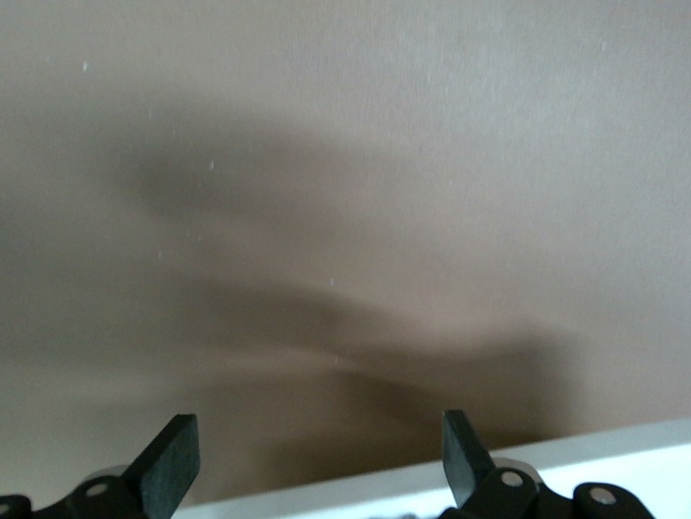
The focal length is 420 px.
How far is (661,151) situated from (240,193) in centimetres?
19.2

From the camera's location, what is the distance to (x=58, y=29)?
17.1 cm

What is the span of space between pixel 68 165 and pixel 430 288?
180mm

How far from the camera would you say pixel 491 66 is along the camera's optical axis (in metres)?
0.175

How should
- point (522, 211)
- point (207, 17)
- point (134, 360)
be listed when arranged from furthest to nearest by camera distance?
point (134, 360) → point (522, 211) → point (207, 17)

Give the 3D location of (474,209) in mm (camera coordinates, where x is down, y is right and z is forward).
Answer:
(-26, 59, 197)

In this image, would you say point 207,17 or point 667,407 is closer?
point 207,17

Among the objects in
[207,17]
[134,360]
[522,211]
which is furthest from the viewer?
[134,360]

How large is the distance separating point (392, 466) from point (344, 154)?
0.186 meters

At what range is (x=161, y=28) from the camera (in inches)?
6.73

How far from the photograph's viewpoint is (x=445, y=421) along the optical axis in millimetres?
141

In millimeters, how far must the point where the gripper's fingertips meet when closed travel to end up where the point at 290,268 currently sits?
76

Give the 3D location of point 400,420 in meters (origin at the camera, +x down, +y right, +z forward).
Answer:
(0.090, 0.029, 0.240)

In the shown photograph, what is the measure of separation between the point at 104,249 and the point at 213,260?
54mm

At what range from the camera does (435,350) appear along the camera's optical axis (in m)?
0.224

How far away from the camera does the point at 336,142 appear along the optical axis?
0.186 meters

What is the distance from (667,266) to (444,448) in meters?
0.152

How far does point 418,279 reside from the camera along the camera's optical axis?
0.209 metres

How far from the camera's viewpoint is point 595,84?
0.177 meters

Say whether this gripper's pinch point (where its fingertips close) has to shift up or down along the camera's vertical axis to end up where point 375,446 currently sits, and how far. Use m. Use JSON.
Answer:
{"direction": "down", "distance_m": 0.045}

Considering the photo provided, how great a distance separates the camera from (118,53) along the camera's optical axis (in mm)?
174

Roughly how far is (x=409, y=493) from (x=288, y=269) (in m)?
0.113

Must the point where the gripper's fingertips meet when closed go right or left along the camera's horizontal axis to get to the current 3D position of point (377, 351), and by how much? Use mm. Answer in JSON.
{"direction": "right", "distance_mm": 26}

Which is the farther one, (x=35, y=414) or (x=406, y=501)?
(x=35, y=414)

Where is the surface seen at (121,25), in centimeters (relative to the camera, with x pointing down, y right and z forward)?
(-9.8, -9.4, 17.1)

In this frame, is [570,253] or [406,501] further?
[570,253]

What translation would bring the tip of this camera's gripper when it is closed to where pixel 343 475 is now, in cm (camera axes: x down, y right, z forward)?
(6.7, 0.7, 9.1)
